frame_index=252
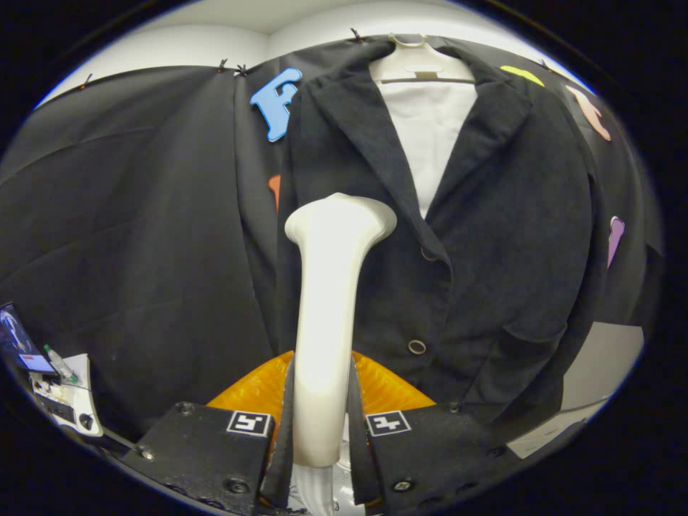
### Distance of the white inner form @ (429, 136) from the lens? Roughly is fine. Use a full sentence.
The camera is separated from the white inner form @ (429, 136) by 19 centimeters.

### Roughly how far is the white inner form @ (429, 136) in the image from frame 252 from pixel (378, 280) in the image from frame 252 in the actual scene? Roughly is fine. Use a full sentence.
The actual distance between the white inner form @ (429, 136) in the image from frame 252 and pixel (378, 280) in the image from frame 252 is close to 18 centimeters.

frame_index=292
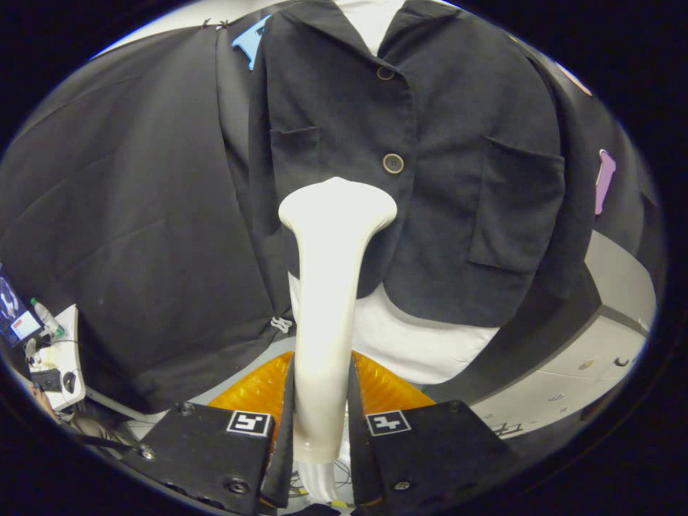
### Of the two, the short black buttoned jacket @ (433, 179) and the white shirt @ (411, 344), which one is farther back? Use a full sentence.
As for the short black buttoned jacket @ (433, 179) and the white shirt @ (411, 344), the farther away is the white shirt.

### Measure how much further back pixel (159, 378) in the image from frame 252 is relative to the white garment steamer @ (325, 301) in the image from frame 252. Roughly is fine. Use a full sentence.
The difference in camera distance, pixel (159, 378) in the image from frame 252 minus the white garment steamer @ (325, 301) in the image from frame 252, is 50 centimeters.

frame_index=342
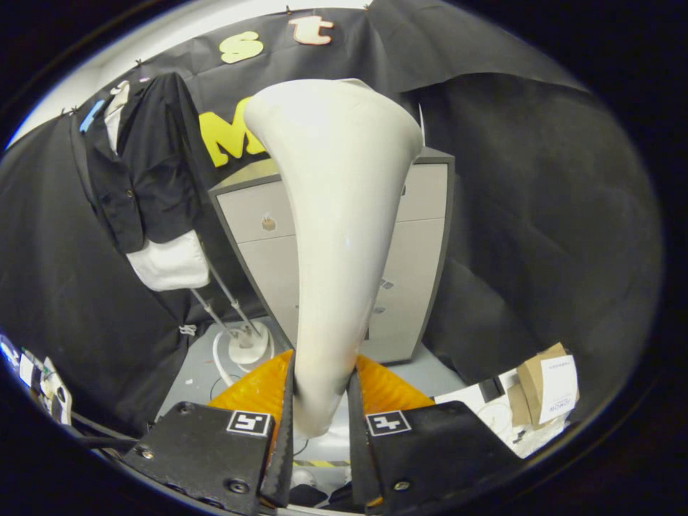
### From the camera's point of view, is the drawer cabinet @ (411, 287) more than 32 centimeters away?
yes

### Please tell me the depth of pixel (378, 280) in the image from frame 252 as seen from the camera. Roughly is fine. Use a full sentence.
From the lens, pixel (378, 280) in the image from frame 252 is about 24 centimeters away.

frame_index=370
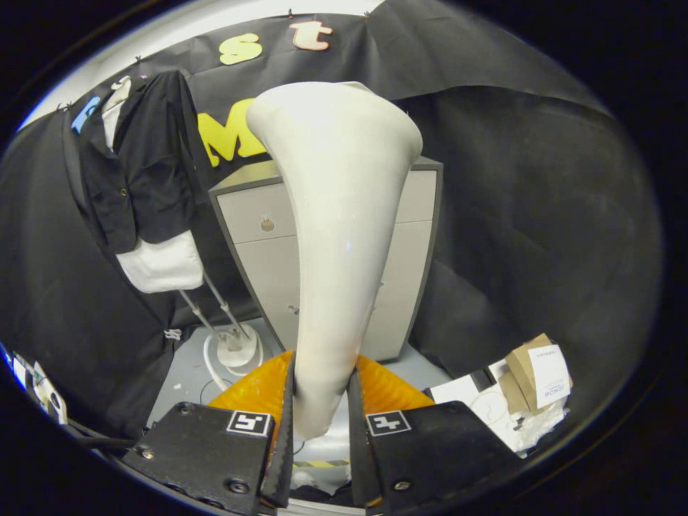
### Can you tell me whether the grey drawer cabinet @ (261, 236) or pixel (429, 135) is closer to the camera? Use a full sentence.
Of the two, the grey drawer cabinet @ (261, 236) and pixel (429, 135), the one nearest the camera is the grey drawer cabinet @ (261, 236).

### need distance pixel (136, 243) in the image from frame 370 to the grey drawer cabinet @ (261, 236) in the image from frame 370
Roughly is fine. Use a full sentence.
Measured point to point, pixel (136, 243) in the image from frame 370 and the grey drawer cabinet @ (261, 236) in the image from frame 370 are 40 centimeters apart.

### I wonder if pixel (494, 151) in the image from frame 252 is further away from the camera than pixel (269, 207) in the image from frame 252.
no

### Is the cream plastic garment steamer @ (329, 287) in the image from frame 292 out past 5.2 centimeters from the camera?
yes

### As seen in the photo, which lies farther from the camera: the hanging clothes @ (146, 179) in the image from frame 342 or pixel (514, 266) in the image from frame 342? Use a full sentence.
Of the hanging clothes @ (146, 179) in the image from frame 342 and pixel (514, 266) in the image from frame 342, the one with the larger depth is pixel (514, 266) in the image from frame 342.

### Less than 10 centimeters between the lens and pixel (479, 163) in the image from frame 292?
no

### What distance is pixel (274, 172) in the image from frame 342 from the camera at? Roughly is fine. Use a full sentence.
Relative to the camera, pixel (274, 172) in the image from frame 342 sits at a depth of 43 centimeters.

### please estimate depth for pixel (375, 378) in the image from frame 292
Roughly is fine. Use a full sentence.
Seen from the camera, pixel (375, 378) in the image from frame 292 lies at a depth of 10 centimeters.

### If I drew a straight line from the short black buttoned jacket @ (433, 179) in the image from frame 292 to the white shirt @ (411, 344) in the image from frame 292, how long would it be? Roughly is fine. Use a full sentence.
The segment joining the short black buttoned jacket @ (433, 179) in the image from frame 292 and the white shirt @ (411, 344) in the image from frame 292 has a length of 23 centimeters.

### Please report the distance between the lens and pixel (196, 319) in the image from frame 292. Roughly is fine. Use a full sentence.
From the lens, pixel (196, 319) in the image from frame 292 is about 95 centimeters away.

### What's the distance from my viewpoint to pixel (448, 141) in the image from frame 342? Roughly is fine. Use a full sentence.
Pixel (448, 141) in the image from frame 342 is at a depth of 66 centimeters.

